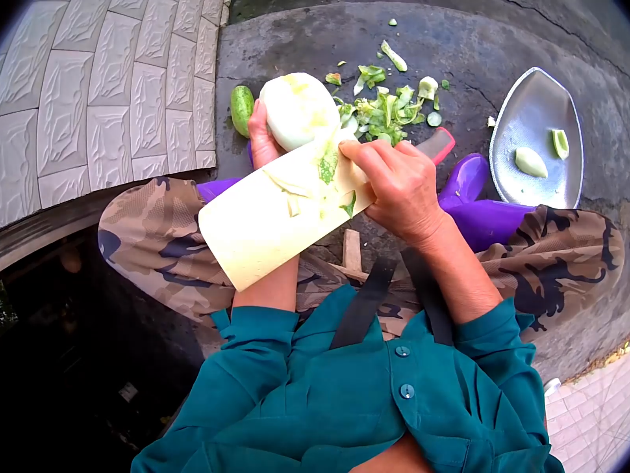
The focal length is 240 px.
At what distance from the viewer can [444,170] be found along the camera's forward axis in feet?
1.597

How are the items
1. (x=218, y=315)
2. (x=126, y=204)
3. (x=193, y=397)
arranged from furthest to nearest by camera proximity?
(x=218, y=315) → (x=126, y=204) → (x=193, y=397)

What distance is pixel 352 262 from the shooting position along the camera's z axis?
476 mm

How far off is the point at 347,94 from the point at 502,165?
406 mm

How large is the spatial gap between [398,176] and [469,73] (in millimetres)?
483

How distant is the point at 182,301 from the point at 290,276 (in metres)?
0.146

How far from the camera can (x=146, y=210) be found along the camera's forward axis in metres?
0.239

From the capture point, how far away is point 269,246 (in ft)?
0.673

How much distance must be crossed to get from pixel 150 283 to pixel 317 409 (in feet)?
0.786

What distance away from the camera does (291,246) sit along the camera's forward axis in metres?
0.208

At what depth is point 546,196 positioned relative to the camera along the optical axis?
423 mm

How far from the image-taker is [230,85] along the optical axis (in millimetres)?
539

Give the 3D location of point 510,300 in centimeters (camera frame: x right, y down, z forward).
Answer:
(22.3, 7.4, 20.3)

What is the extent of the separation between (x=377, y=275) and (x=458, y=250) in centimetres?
11.8

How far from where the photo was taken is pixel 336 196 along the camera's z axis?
220 mm

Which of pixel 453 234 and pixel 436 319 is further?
pixel 436 319

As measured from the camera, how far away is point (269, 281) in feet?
0.884

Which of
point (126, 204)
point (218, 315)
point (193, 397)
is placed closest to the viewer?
point (193, 397)

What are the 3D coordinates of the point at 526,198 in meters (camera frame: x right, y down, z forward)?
(0.530, -0.095, 0.432)

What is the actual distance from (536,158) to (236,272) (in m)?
0.656

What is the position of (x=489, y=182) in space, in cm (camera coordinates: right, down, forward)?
(41.9, -12.8, 46.2)
